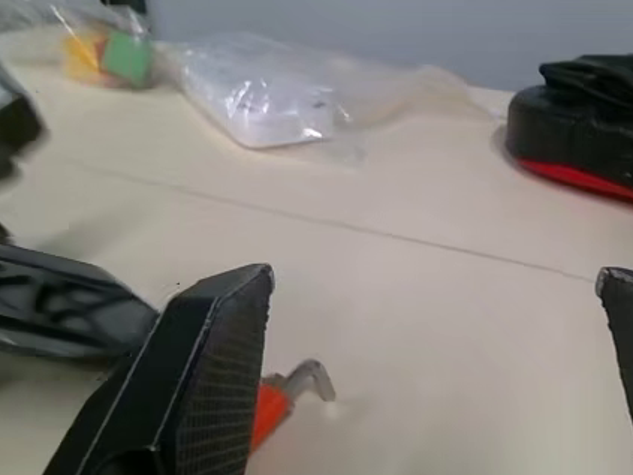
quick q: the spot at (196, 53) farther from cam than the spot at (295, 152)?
Yep

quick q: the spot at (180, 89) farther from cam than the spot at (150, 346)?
Yep

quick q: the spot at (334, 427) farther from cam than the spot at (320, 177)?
Nope

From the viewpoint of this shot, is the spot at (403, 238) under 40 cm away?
Yep

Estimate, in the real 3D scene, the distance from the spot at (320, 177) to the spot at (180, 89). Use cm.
21.3 cm

